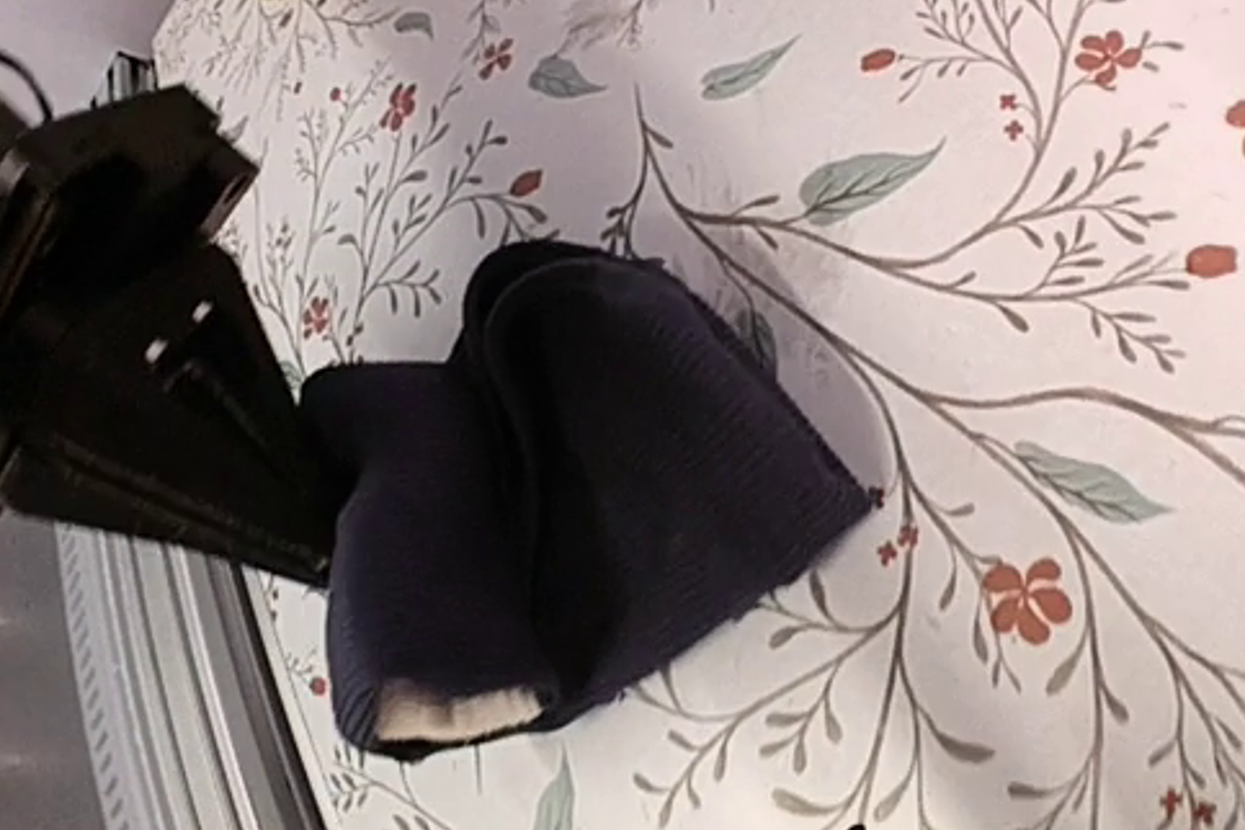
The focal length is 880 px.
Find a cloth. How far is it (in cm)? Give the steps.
Location: (581, 491)
Endpoints: (327, 630), (746, 347)
Span in the image = √((746 − 327)² + (630 − 347)²) = 506 px
Actual span ≈ 9.8 cm
Depth = focal length × actual span ÷ span in the image = 880 × 9.8 ÷ 506 = 17.0 cm
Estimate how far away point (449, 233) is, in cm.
24.6
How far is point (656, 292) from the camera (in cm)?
17.2
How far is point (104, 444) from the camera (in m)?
0.150
